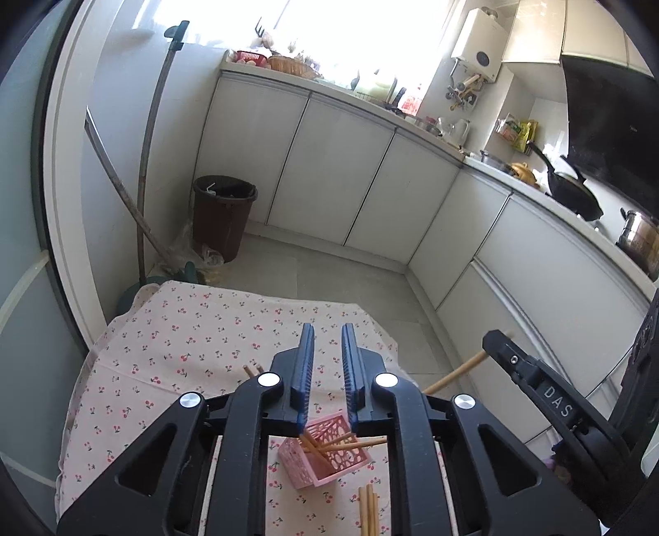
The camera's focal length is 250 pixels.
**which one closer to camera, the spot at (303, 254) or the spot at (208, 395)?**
The spot at (208, 395).

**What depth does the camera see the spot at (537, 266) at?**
639 mm.

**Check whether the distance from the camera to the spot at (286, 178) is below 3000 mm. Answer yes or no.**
Yes.

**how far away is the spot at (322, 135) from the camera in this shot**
969 mm.

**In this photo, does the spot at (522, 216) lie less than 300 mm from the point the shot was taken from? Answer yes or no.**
No.

